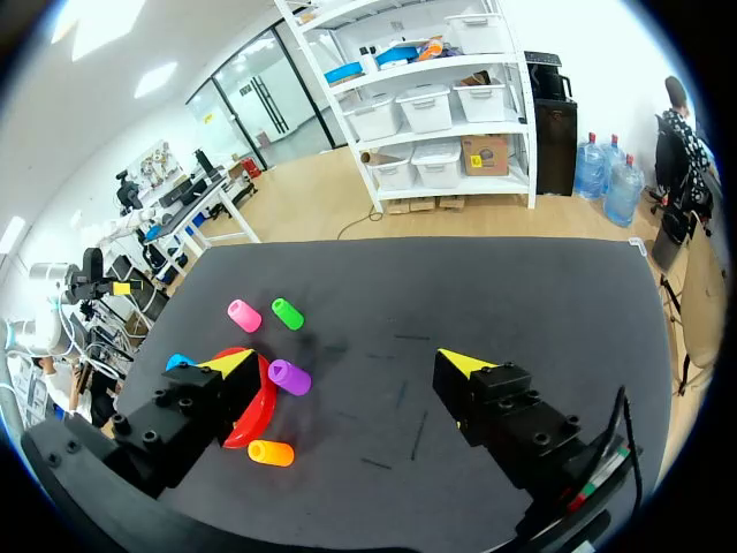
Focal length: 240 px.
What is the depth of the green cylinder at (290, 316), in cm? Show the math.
Actual span ≈ 5.7 cm
Opposite edges: (274, 300), (300, 327)
Span in the image = sqrt((300 - 274)^2 + (327 - 300)^2) = 37 px
Distance from the camera = focal length * actual span / span in the image = 240 * 5.7 / 37 = 37.0 cm
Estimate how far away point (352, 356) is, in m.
0.30
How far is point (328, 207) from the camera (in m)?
2.12
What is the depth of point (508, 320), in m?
0.25
